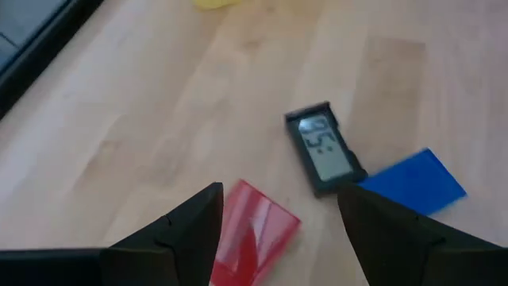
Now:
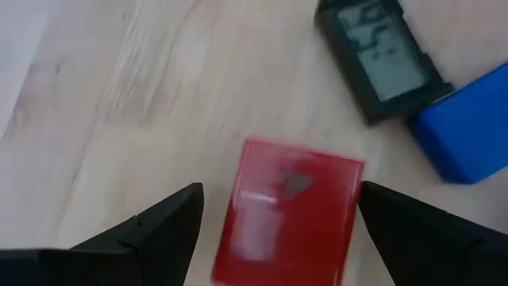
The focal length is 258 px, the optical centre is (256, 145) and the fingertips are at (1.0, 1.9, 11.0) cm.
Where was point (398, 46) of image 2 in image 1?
[334, 146]
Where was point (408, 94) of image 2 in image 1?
[339, 176]
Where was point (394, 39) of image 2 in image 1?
[332, 141]
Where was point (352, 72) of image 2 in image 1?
[305, 160]
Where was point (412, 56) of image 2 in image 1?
[342, 153]
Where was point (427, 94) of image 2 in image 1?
[351, 178]
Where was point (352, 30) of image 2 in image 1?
[306, 134]
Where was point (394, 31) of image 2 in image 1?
[332, 136]
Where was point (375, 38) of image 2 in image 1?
[320, 140]
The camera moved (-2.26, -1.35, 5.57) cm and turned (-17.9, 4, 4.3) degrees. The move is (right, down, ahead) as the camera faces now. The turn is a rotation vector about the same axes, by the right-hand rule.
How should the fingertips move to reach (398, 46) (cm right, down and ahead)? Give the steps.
Match in image 1: (334, 146)
Lens distortion: small
Corrected for the turn = (334, 146) rotated by (17.9, -4, -4.3) degrees = (315, 58)
Parallax in x = 315 - 398 = -83 px
Pixels from centre = 315 - 256 = 59 px
Depth = (focal length × move right - pixels from centre × move ahead) / parallax = (258 × (-2.26) - 59 × 5.57) / (-83) = (-583.08 - 328.63) / (-83) = -911.71 / (-83) = 11.0 cm
Right of the camera = (x - centre x) × depth / focal length = (398 - 256) × 11.0 / 258 = 6.1 cm
Down from the camera = (y - centre y) × depth / focal length = (46 - 145) × 11.0 / 258 = -4.2 cm
Offset = (right, down, depth) - fingertips = (6.1, -4.2, 11.0) - (1.0, 1.9, 11.0) = (5.1, -6.1, 0.0) cm
Between the fingers? no
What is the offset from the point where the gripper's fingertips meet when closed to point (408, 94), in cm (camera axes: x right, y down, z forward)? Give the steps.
Match in image 1: (339, 176)
Lens distortion: small
Corrected for the turn = (339, 176) rotated by (17.9, -4, -4.3) degrees = (320, 89)
Parallax in x = 320 - 408 = -88 px
Pixels from centre = 320 - 256 = 64 px
Depth = (focal length × move right - pixels from centre × move ahead) / parallax = (258 × (-2.26) - 64 × 5.57) / (-88) = (-583.08 - 356.48) / (-88) = -939.56 / (-88) = 10.7 cm
Right of the camera = (x - centre x) × depth / focal length = (408 - 256) × 10.7 / 258 = 6.3 cm
Down from the camera = (y - centre y) × depth / focal length = (94 - 145) × 10.7 / 258 = -2.1 cm
Offset = (right, down, depth) - fingertips = (6.3, -2.1, 10.7) - (1.0, 1.9, 11.0) = (5.3, -4.0, -0.3) cm
Between the fingers? no
